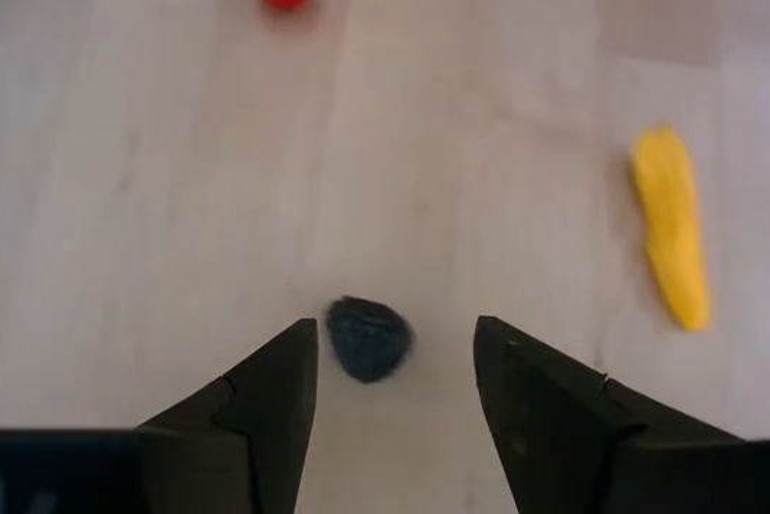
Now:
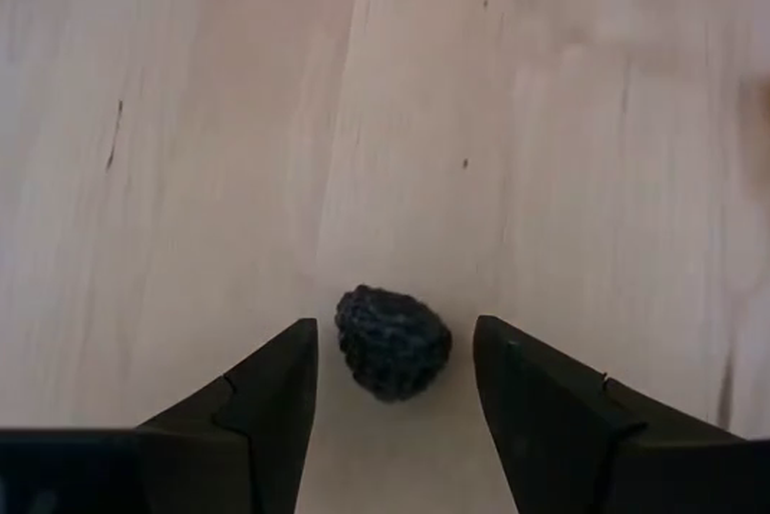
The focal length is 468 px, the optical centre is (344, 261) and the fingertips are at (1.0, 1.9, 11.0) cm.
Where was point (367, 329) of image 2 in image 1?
[351, 329]
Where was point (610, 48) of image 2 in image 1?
[529, 123]
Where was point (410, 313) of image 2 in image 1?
[387, 317]
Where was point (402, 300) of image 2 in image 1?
[379, 307]
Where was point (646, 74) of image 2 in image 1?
[552, 145]
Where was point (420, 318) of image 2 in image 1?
[392, 321]
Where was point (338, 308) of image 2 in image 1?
[330, 313]
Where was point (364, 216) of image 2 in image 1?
[343, 240]
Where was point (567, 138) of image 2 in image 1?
[497, 189]
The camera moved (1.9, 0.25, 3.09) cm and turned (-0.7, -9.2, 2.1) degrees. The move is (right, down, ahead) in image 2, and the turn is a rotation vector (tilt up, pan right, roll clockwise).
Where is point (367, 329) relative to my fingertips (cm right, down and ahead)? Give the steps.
Same point in image 1: (351, 329)
Lens distortion: small
With the camera's turn undone = (351, 329) rotated by (0.7, 9.2, -2.1) degrees = (429, 322)
Parallax in x = 429 − 367 = 62 px
Pixels from centre = 429 − 344 = 85 px
Depth = (focal length × move right − pixels from centre × move ahead) / parallax = (468 × 1.9 − 85 × 3.09) / 62 = (889.2 − 262.65) / 62 = 626.55 / 62 = 10.1 cm
Right of the camera = (x − centre x) × depth / focal length = (367 − 344) × 10.1 / 468 = 0.5 cm
Down from the camera = (y − centre y) × depth / focal length = (329 − 261) × 10.1 / 468 = 1.5 cm
From the fingertips = (right, down, depth) − fingertips = (0.5, 1.5, 10.1) − (1.0, 1.9, 11.0) = (-0.5, -0.4, -0.9) cm
Between the fingers? yes
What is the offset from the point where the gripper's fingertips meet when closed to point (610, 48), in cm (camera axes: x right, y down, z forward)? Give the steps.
Same point in image 1: (529, 123)
Lens distortion: small
With the camera's turn undone = (529, 123) rotated by (0.7, 9.2, -2.1) degrees = (618, 96)
Parallax in y = 96 − 48 = 48 px
Pixels from centre = 96 − 261 = -165 px
Depth = (focal length × move down − pixels from centre × move ahead) / parallax = (468 × 0.25 − (-165) × 3.09) / 48 = (117 − (-509.85)) / 48 = 626.85 / 48 = 13.1 cm
Right of the camera ≈ 7.6 cm
Down from the camera ≈ -6.0 cm
From the fingertips = (right, down, depth) − fingertips = (7.6, -6.0, 13.1) − (1.0, 1.9, 11.0) = (6.6, -7.9, 2.1) cm
Between the fingers? no
